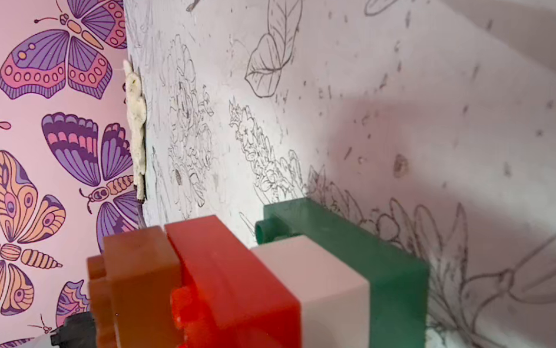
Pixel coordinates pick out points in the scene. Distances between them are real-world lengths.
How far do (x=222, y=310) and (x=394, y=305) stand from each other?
0.146 ft

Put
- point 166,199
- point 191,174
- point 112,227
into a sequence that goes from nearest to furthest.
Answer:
point 191,174 < point 166,199 < point 112,227

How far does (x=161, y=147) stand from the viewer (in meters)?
0.458

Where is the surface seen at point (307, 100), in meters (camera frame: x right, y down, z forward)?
(0.011, -0.026, 0.151)

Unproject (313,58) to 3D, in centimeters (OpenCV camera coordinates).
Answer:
(1.2, -3.9, 14.3)

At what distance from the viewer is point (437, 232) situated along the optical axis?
0.103m

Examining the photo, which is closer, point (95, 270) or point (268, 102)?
point (95, 270)

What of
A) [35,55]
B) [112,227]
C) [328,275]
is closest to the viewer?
[328,275]

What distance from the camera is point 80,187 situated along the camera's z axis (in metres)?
0.734

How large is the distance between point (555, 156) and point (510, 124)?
1.0 cm

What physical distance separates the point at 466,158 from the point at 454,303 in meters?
0.034

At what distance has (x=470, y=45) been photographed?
0.288 feet

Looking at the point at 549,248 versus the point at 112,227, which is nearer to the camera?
the point at 549,248

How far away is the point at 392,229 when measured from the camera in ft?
0.386

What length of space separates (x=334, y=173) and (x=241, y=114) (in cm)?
8.9

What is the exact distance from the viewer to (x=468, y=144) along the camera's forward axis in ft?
0.300

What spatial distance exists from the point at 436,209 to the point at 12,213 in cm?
78.9

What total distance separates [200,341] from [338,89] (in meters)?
0.084

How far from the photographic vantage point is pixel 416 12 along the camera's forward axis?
0.326 feet

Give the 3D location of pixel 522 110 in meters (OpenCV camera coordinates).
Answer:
(0.047, -0.012, 0.080)

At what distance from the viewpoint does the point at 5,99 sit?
63.7cm

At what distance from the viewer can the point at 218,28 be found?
229 millimetres

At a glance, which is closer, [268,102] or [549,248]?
[549,248]
